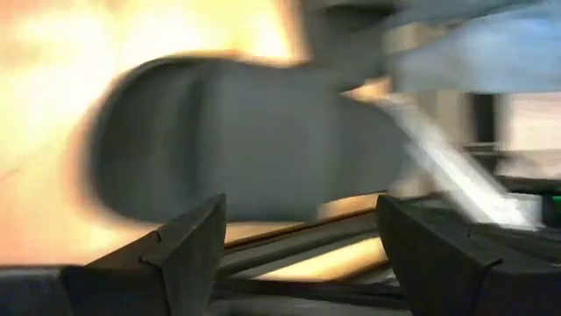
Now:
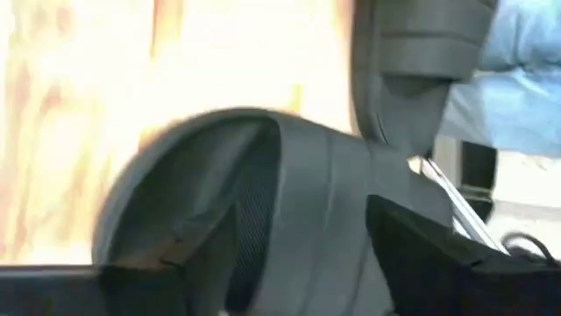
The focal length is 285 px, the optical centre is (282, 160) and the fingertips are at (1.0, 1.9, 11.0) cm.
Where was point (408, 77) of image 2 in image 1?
[342, 9]
